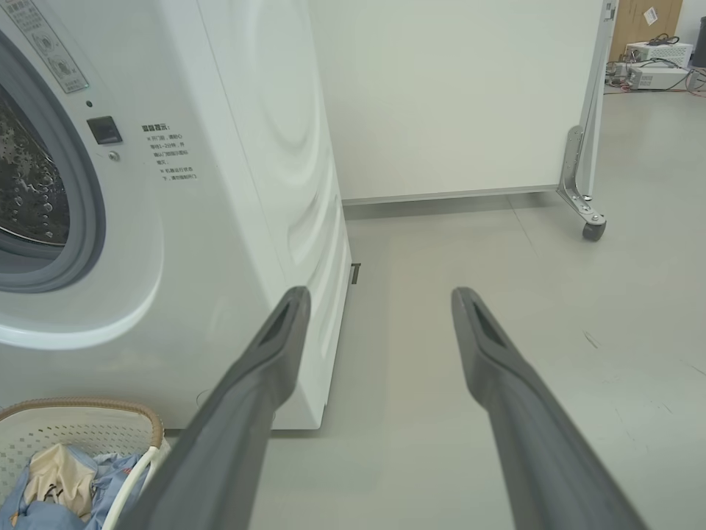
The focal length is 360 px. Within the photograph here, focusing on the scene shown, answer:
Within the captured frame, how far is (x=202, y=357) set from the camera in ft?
1.465

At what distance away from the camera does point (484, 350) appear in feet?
0.287

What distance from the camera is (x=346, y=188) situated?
1.084m

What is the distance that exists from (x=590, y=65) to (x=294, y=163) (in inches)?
33.25

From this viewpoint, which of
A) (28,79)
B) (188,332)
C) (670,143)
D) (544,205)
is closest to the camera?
(28,79)

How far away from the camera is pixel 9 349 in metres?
0.463

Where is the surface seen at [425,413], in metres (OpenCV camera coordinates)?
(0.119, 0.245, 0.574)

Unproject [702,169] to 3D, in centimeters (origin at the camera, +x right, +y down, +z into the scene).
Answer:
(122.4, -33.8, 120.6)

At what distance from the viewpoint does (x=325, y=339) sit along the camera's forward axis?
619 millimetres

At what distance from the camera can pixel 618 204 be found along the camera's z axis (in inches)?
42.37

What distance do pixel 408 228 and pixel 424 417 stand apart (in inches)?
26.99

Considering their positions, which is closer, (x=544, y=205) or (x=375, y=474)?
(x=375, y=474)

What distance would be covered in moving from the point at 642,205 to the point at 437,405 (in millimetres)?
963

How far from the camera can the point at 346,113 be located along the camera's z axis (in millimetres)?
978

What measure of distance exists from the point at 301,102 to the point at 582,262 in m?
0.740

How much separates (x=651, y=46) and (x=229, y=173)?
374.5 centimetres

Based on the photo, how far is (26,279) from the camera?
1.391 ft

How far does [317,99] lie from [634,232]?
0.883 m

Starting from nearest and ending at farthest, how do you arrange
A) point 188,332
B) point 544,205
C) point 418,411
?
point 188,332 < point 418,411 < point 544,205

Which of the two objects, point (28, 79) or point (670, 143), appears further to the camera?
point (670, 143)

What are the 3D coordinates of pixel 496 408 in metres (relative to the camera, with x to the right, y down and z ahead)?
(0.033, 0.033, 0.079)

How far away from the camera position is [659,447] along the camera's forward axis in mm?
463
